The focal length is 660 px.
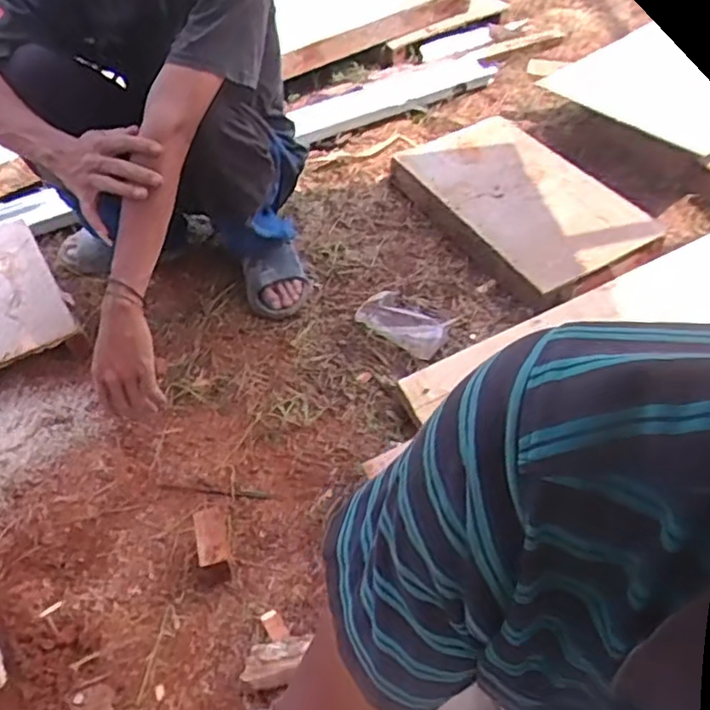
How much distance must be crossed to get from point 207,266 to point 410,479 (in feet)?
3.595

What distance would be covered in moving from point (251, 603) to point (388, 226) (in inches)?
32.16

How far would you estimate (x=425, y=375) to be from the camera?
3.419 ft

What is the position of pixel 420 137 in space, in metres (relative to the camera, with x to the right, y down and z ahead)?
(0.159, -0.533, 1.609)

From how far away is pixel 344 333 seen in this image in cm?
119.8

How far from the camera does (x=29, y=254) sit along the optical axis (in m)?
1.254

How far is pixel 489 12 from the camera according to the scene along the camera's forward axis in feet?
6.935

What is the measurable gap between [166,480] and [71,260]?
552 mm

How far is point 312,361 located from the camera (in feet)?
3.817

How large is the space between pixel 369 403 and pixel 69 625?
1.767ft

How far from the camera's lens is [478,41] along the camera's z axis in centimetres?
194.7

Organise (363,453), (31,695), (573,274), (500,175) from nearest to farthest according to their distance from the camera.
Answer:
(31,695)
(363,453)
(573,274)
(500,175)

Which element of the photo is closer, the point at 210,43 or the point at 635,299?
the point at 210,43

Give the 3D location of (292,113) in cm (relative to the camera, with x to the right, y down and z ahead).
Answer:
(-15.2, -58.6, 159.5)

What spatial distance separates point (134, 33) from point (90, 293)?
1.560ft

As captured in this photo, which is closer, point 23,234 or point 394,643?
point 394,643

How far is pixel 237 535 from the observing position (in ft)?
3.075

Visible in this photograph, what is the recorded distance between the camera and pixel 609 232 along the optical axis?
1243mm

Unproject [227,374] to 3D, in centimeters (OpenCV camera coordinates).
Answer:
(-22.2, 3.3, 114.4)

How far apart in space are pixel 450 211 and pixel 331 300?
341mm

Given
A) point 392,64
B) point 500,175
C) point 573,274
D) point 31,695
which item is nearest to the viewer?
point 31,695

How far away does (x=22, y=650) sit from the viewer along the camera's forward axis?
31.57 inches

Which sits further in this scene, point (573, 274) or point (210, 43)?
point (573, 274)
